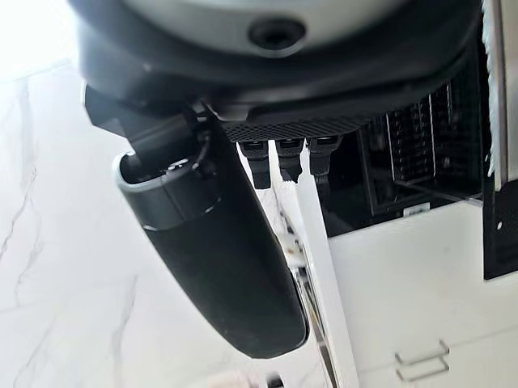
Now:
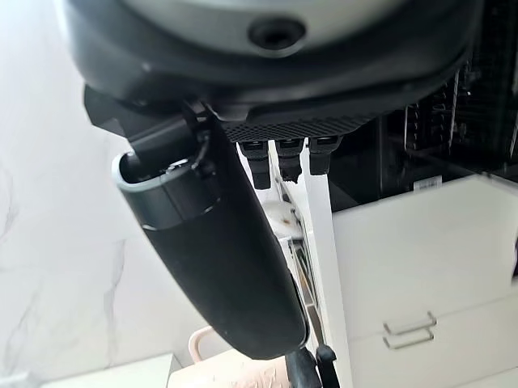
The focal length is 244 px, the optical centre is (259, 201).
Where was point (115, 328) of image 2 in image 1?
[122, 367]
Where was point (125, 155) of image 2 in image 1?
on the gripper
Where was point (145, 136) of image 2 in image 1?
on the gripper
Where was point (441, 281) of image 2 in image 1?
[446, 307]
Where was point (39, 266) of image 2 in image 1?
[52, 302]
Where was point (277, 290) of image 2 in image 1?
on the gripper
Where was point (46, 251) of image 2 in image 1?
[60, 287]
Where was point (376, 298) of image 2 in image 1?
[383, 326]
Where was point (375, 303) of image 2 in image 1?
[382, 332]
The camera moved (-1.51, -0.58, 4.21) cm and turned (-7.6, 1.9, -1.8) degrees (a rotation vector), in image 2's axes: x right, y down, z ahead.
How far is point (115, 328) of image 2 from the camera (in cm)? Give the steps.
In image 1: (122, 367)
Lens distortion: small
Corrected for the turn = (122, 367) rotated by (7.6, -1.9, 1.8) degrees = (118, 322)
Parallax in y = 322 − 328 = -6 px, too small to triangulate
Estimated depth ≈ 114.7 cm
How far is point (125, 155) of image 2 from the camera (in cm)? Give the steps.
In image 1: it moves with the camera, so can't triangulate
Estimated depth ≈ 6.9 cm
